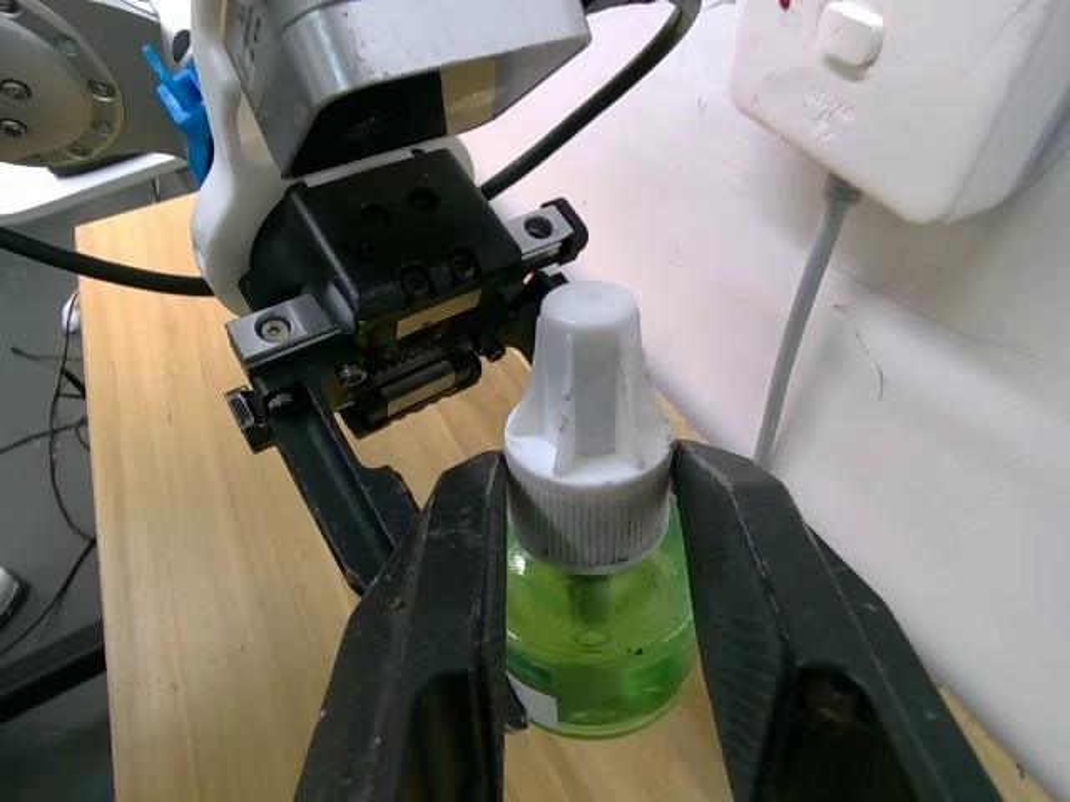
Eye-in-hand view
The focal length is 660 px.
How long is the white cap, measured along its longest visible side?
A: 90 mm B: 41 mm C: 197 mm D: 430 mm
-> B
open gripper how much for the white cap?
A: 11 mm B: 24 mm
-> B
